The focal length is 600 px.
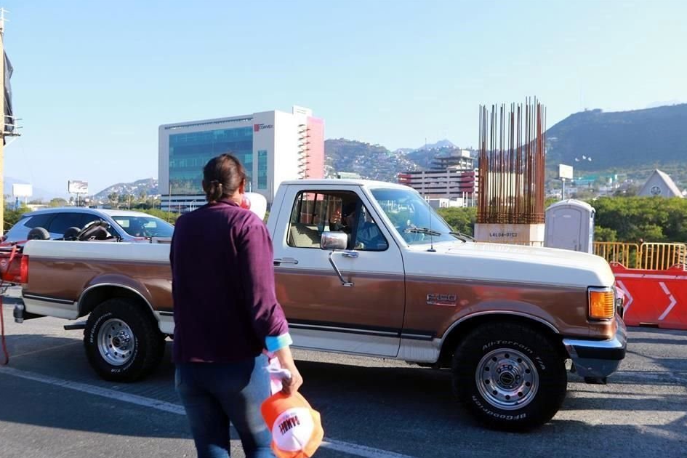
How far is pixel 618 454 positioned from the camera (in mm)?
4343

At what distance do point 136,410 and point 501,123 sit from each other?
15.0 m

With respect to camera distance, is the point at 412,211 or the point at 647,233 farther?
the point at 647,233

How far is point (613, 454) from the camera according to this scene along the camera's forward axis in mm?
4354

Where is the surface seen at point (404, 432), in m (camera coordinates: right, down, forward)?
(0.48, 1.60, 4.71)

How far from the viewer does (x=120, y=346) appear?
6033 mm

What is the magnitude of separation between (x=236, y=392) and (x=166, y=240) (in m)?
4.73

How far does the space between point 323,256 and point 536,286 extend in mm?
1816

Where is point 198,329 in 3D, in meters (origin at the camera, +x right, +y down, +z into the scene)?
(-0.63, 0.44, 2.60)

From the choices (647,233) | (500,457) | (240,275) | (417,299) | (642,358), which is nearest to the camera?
(240,275)

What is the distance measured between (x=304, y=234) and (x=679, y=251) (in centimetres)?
1123

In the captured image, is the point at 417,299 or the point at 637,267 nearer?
the point at 417,299

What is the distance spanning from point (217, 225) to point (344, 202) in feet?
9.98

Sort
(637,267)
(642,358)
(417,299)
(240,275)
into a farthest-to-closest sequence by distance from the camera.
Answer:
(637,267)
(642,358)
(417,299)
(240,275)

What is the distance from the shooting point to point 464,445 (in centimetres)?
446

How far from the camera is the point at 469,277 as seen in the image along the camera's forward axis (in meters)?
4.84

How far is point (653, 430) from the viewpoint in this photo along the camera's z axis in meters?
4.89

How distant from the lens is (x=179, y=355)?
8.66ft

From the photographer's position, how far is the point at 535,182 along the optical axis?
17622 mm

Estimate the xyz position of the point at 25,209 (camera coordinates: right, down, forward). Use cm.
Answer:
(-2541, -160, 4780)

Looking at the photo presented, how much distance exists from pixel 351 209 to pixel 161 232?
7761 mm

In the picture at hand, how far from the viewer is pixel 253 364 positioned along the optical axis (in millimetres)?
2592

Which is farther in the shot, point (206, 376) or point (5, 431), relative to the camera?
point (5, 431)
